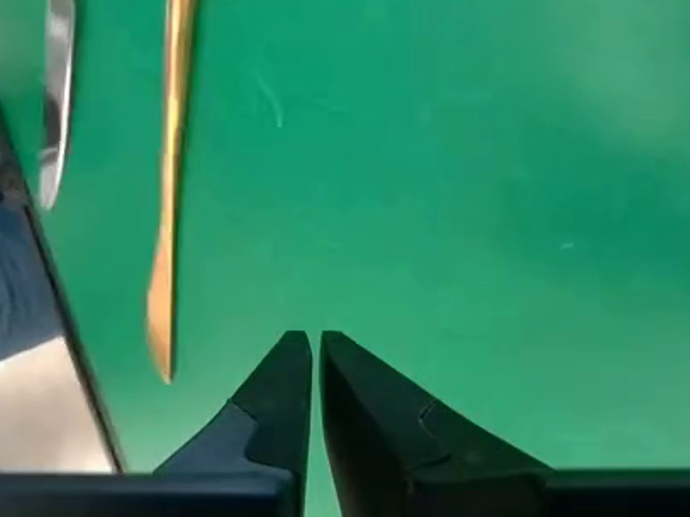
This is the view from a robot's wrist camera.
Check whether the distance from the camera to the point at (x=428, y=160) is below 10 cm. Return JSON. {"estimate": false}
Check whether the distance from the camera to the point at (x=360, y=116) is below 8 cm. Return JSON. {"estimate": false}
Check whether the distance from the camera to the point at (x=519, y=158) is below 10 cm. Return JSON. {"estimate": false}
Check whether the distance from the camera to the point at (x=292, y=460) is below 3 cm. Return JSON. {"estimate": false}
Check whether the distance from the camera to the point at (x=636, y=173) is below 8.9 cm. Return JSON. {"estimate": false}
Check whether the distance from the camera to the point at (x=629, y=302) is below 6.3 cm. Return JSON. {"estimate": false}
